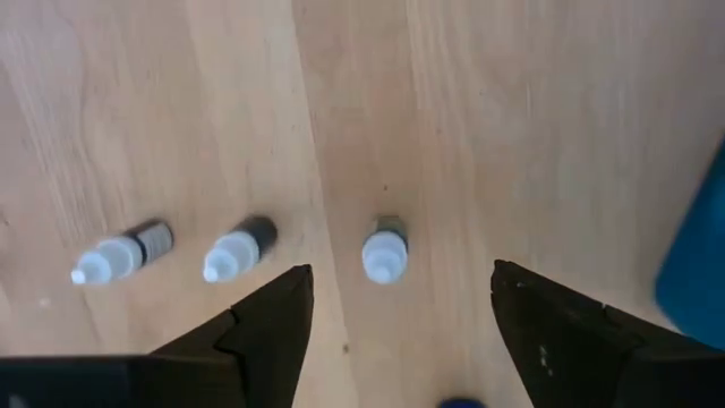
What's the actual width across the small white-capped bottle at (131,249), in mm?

About 17 mm across.

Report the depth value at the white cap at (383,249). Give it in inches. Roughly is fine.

I'd say 5 in.

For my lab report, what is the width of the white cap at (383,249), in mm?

roughly 16 mm

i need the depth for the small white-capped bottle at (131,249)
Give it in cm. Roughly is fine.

Depth: 16 cm.

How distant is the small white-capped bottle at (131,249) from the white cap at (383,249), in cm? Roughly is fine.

Looks like 11 cm.

